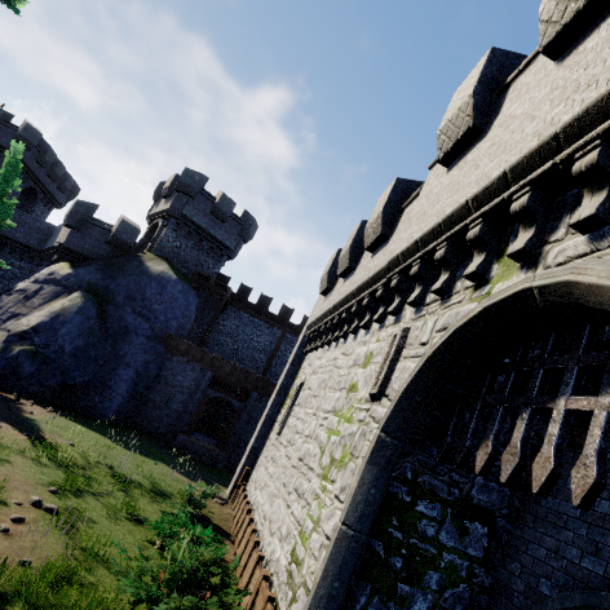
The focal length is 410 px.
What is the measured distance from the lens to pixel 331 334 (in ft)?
48.2

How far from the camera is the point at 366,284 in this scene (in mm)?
11344

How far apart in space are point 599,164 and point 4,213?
1109 inches

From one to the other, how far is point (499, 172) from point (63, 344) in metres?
22.4

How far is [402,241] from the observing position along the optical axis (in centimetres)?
960

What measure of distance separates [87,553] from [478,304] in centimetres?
918

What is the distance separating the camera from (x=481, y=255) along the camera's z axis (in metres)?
6.12

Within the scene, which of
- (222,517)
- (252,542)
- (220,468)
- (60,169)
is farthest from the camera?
(60,169)

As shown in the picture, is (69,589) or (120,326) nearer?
(69,589)

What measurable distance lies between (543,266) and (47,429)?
1756 centimetres

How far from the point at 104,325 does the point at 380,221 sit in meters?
18.9

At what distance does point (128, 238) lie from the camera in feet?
92.4

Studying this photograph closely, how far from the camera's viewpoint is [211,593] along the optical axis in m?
7.37

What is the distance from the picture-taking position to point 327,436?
960 cm

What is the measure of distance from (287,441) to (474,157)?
33.2 ft

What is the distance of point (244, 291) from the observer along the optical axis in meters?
35.4

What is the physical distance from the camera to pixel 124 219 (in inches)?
1108

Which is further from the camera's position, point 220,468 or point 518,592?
point 220,468

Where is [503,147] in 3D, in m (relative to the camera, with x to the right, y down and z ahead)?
(3.05, -2.39, 6.37)

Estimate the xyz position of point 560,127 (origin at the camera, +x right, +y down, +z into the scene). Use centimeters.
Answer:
(296, -204, 479)

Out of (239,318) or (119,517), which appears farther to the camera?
(239,318)

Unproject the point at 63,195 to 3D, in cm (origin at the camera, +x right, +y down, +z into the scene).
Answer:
(-2554, -1145, 4608)

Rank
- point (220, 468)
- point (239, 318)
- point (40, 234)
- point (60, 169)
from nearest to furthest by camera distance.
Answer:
point (220, 468), point (239, 318), point (40, 234), point (60, 169)
